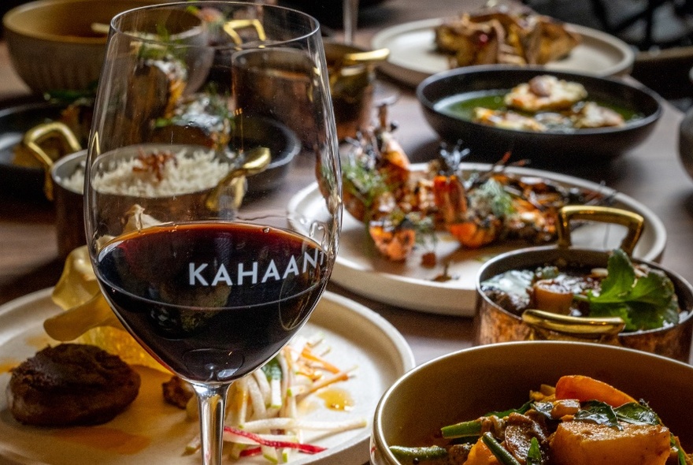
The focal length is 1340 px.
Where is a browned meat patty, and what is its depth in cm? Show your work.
Pixel: (70, 386)
Edges: (7, 392), (139, 380)
Size in pixels = sqrt((139 - 7)**2 + (392 - 380)**2) = 133 px
Physical size ~ 7.2 cm
Distance from the camera = focal length * physical size / size in pixels = 1340 * 7.2 / 133 = 72.5 cm
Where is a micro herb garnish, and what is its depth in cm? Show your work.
Pixel: (634, 295)
Edges: (576, 295), (678, 311)
Size in pixels = sqrt((678 - 576)**2 + (311 - 295)**2) = 103 px
Physical size ~ 5.6 cm
Distance from the camera = focal length * physical size / size in pixels = 1340 * 5.6 / 103 = 72.9 cm
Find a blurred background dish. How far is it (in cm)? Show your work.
Pixel: (430, 61)
Edges: (373, 46), (633, 56)
Size in pixels = sqrt((633 - 373)**2 + (56 - 46)**2) = 260 px
Physical size ~ 29.8 cm
Distance from the camera = focal length * physical size / size in pixels = 1340 * 29.8 / 260 = 153.6 cm
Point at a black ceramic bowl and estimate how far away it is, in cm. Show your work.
Pixel: (537, 141)
Edges: (424, 108), (653, 127)
Size in pixels = sqrt((653 - 424)**2 + (127 - 108)**2) = 230 px
Physical size ~ 19.4 cm
Distance from the camera = focal length * physical size / size in pixels = 1340 * 19.4 / 230 = 113.0 cm
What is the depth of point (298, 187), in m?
0.611
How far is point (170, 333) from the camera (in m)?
0.593
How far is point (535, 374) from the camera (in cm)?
66.6
